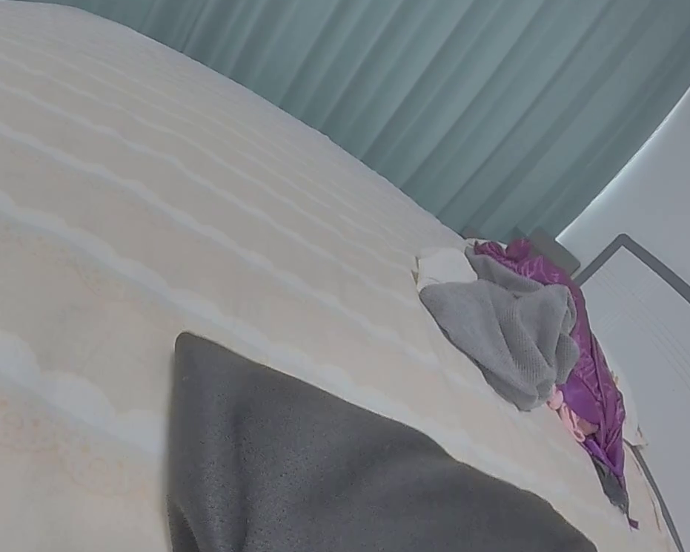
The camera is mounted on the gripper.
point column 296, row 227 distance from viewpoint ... 34 centimetres
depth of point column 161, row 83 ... 52 centimetres
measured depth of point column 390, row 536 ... 13 centimetres
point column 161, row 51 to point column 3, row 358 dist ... 106 centimetres
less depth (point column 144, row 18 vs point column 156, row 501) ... Point column 156, row 501
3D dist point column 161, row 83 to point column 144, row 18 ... 106 centimetres
